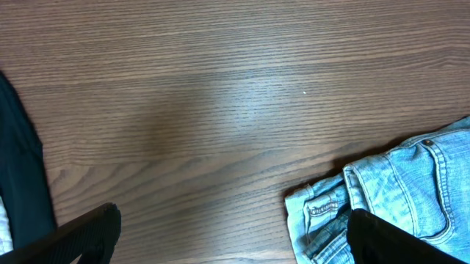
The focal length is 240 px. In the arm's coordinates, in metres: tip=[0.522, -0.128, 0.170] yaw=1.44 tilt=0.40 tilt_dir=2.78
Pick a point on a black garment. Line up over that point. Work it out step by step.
Black garment: at (23, 182)
Where the gripper would land: (220, 151)
Offset right in the picture: about -0.206 m
Offset up in the picture: about -0.032 m
Picture right, in the arm's axes = (cos(yaw), sin(yaw)) = (cos(1.44), sin(1.44)) = (0.130, 0.991)
Picture up, in the arm's axes = (-sin(yaw), cos(yaw)) = (-0.991, 0.130)
Move = offset right * picture right + offset up * picture up = -0.206 * (0.130, 0.991) + (-0.032) * (-0.991, 0.130) = (0.005, -0.208) m
Target = tip + move = (0.522, -0.128) + (0.005, -0.208) = (0.527, -0.336) m
Distance to move = sqrt(0.005^2 + (-0.208)^2) = 0.208 m
Lined up before the move (within 0.02 m)? 0.208 >= 0.02, so no
